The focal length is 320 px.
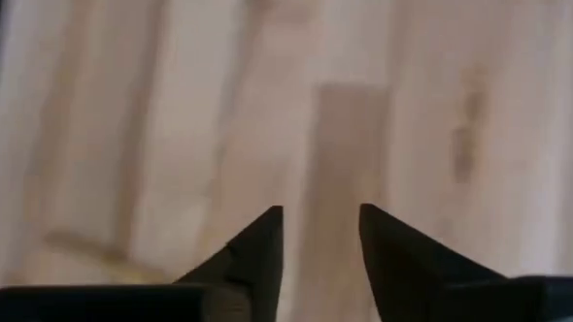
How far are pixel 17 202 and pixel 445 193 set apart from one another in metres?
0.23

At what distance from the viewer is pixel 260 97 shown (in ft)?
0.56

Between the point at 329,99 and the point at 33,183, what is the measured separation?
0.17 metres

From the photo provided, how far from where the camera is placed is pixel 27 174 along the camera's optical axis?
0.18 metres

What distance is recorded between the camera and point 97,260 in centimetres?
17.1

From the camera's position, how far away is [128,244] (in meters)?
0.17

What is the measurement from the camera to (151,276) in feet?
0.55

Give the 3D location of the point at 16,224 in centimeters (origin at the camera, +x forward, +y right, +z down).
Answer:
(17.6, -14.9, 3.5)

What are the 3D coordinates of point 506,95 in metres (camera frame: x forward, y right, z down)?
(0.163, 0.117, -0.035)

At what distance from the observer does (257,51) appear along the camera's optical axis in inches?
6.82

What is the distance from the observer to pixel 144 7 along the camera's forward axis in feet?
0.59

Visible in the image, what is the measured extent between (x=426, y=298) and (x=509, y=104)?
0.15 m

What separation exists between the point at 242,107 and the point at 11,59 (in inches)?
5.38

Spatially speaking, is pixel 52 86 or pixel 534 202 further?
pixel 52 86

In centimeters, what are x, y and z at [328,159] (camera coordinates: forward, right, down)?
(16.7, 2.3, -0.1)

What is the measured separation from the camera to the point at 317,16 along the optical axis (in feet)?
0.57

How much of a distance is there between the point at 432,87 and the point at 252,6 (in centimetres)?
10.8

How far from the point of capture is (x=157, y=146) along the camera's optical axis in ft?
0.57

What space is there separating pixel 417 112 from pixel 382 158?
0.03 metres
